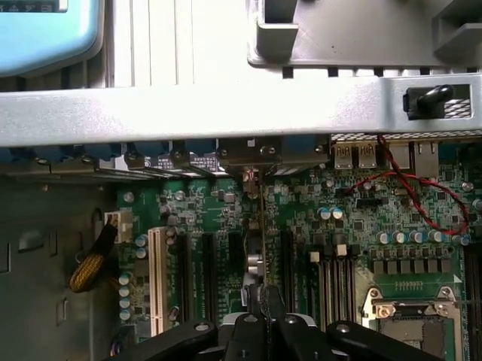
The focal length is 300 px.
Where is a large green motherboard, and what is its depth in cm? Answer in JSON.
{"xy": [343, 251], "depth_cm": 21.7}
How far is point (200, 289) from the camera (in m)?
0.238
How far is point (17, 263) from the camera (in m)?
0.147
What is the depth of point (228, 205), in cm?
24.0
